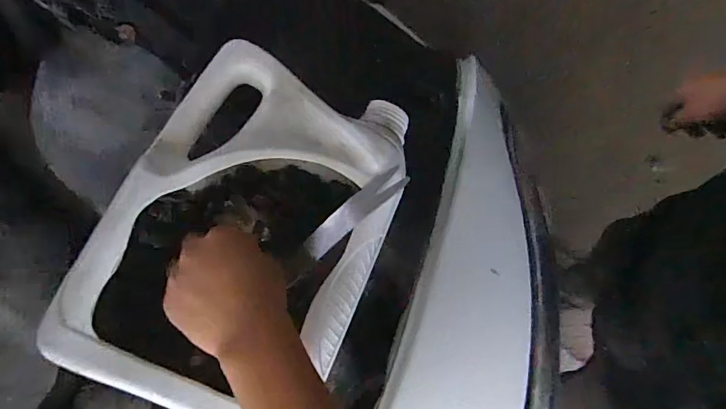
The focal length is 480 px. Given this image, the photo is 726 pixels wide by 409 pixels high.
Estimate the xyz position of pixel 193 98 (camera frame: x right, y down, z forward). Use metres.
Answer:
(-0.149, -0.093, 0.426)

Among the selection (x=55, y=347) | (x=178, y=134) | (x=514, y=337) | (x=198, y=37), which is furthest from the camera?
(x=198, y=37)

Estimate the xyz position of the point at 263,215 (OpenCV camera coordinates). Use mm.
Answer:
(-95, 10, 465)

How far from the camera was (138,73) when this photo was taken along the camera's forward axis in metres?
0.528

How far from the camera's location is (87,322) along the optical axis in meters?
0.348

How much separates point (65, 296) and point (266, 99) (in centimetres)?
22.1

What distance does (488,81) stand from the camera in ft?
1.923

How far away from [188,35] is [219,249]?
408 millimetres

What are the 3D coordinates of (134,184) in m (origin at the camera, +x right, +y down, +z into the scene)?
(-0.178, -0.016, 0.376)

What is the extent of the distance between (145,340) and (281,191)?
0.581 feet

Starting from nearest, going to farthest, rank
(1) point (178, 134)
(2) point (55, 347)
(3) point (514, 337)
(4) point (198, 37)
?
(2) point (55, 347) < (1) point (178, 134) < (3) point (514, 337) < (4) point (198, 37)

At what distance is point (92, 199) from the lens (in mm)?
524

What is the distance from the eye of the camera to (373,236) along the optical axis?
0.394m

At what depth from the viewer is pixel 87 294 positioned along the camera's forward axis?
1.166 feet

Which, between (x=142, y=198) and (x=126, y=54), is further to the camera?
(x=126, y=54)

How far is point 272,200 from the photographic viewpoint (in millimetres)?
471

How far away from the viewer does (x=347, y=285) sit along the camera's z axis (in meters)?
0.387

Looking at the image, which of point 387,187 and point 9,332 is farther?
point 9,332

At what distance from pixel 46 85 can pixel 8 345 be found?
0.272 m

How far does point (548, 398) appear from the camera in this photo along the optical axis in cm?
46.8

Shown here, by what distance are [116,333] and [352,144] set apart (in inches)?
9.59

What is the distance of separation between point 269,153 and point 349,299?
0.135 meters

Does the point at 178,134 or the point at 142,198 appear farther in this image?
the point at 178,134
